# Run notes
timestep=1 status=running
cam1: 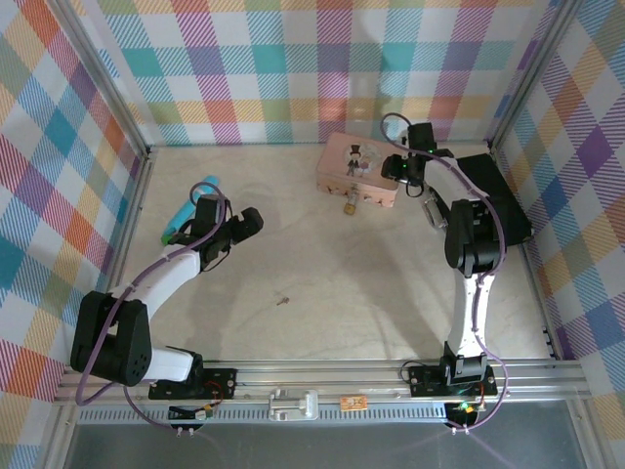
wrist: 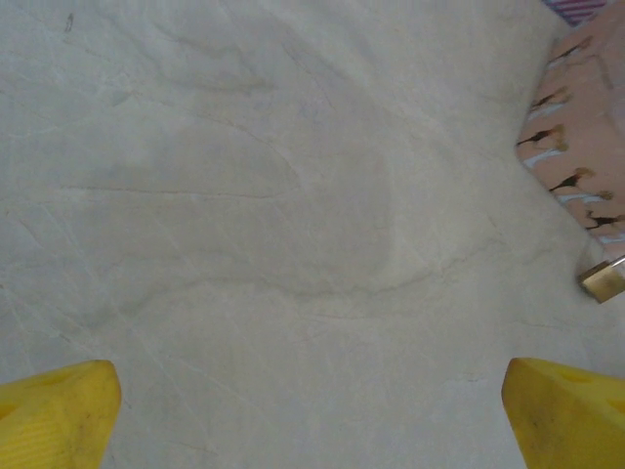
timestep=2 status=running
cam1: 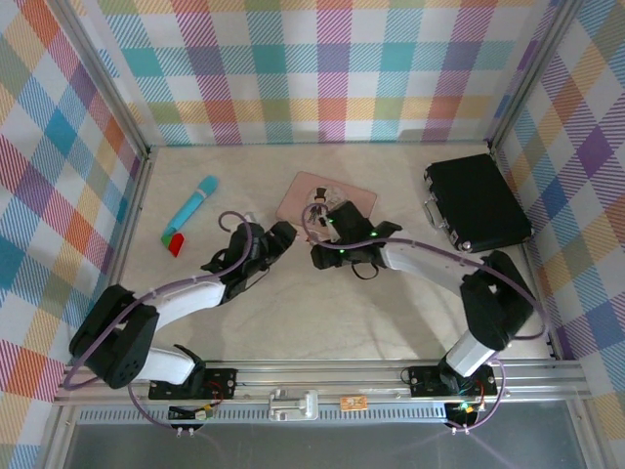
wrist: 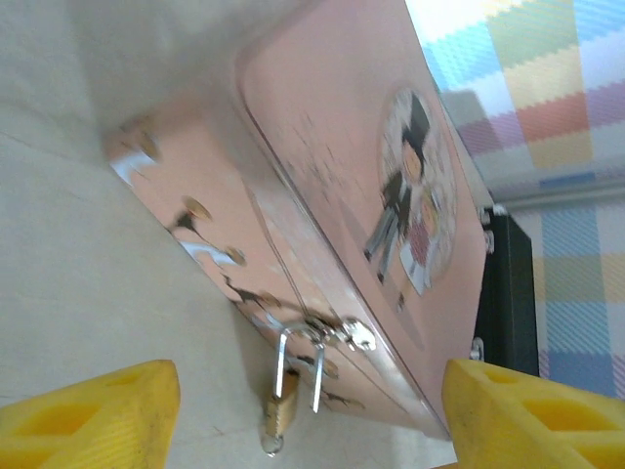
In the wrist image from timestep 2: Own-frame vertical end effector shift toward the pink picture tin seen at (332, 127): up
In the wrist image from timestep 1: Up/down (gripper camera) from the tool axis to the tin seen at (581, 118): up
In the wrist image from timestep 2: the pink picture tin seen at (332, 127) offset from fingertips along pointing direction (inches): 3.5
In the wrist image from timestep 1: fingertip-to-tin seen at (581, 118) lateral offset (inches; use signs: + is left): -7.8
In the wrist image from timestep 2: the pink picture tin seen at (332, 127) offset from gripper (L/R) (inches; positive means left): -0.4
